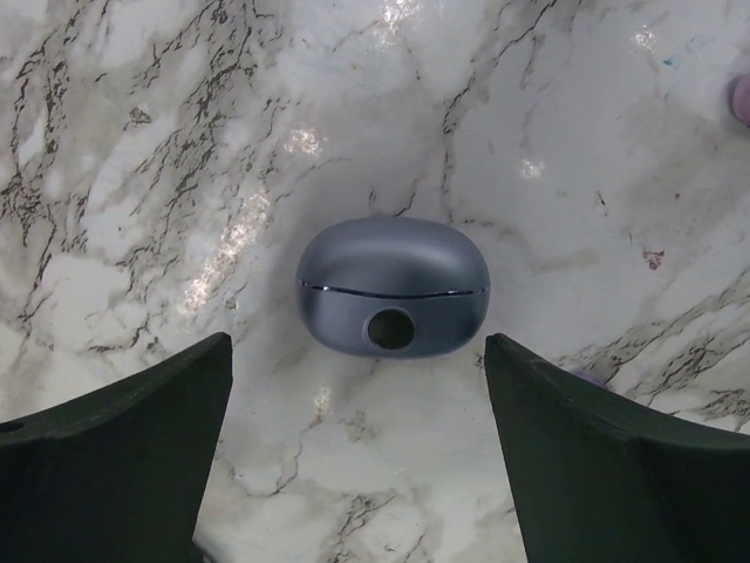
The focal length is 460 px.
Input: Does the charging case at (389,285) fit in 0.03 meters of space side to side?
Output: no
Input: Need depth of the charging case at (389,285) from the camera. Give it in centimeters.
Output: 14 centimeters
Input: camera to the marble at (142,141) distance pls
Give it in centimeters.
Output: 15 centimeters
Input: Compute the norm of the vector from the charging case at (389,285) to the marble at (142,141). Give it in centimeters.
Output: 10 centimeters
